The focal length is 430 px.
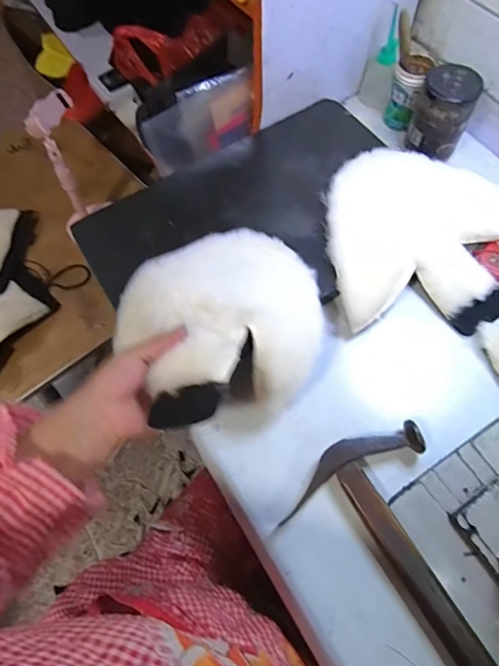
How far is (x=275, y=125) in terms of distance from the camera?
1.936 feet

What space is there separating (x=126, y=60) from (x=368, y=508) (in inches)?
28.15

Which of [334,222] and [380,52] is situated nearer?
[334,222]

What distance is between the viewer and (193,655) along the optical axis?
0.232 m

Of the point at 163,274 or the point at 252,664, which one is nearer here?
the point at 252,664

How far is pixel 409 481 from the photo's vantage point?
414 mm

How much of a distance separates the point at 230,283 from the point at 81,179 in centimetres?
71.5

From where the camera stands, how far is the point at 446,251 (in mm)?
486

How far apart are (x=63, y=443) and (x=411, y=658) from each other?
0.335 metres

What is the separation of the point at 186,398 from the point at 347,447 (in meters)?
0.169

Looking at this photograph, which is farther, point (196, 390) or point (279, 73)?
point (279, 73)

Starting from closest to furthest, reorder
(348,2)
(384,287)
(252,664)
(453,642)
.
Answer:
(252,664), (453,642), (384,287), (348,2)

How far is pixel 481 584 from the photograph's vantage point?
0.373 m

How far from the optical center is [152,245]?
51.4 centimetres

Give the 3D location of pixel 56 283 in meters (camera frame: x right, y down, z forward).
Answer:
(-0.354, -0.091, 0.794)

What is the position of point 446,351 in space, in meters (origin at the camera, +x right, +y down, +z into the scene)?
(0.214, 0.020, 0.472)

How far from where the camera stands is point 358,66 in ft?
1.940

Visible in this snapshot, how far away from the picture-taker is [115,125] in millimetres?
1005

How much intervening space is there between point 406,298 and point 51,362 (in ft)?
1.871

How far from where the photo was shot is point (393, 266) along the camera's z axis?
18.33 inches

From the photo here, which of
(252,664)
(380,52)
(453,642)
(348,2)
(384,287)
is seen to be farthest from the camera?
(380,52)

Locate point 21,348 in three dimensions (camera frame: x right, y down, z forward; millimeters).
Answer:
(-386, 26, 734)

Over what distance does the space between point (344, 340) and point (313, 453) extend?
0.125 m
